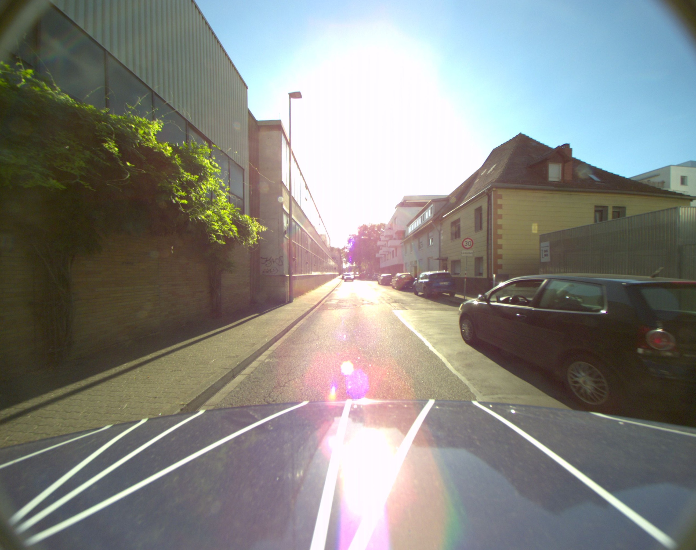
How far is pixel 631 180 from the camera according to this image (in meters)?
14.6

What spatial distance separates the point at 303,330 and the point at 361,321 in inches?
78.1

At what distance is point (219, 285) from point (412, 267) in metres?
29.3

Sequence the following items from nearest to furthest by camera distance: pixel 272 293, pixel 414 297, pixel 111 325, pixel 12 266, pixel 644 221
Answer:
pixel 12 266
pixel 111 325
pixel 644 221
pixel 272 293
pixel 414 297

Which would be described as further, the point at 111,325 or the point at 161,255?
the point at 161,255

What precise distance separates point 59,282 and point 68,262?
1.26 feet

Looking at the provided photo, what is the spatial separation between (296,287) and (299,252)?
8.80 ft

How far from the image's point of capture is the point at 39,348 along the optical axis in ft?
11.6

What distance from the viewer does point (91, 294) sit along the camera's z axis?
13.9 ft

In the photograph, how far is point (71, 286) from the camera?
3940 mm

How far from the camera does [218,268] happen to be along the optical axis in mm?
7285

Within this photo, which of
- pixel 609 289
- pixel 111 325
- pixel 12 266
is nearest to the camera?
pixel 609 289

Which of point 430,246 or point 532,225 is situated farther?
point 430,246

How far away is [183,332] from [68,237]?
127 inches

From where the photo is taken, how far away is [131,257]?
4.98 meters

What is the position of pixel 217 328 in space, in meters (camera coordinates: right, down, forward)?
(-3.74, 1.42, 6.92)

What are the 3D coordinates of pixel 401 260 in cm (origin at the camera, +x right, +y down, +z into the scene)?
(937, -319, 4404)

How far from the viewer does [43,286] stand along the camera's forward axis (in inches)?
138

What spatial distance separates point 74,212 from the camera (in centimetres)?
323

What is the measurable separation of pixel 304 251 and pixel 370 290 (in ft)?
18.6

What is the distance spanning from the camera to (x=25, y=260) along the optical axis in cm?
340

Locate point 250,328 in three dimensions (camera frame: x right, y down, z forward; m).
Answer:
(-2.85, 1.44, 7.02)

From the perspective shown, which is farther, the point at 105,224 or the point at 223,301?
the point at 223,301
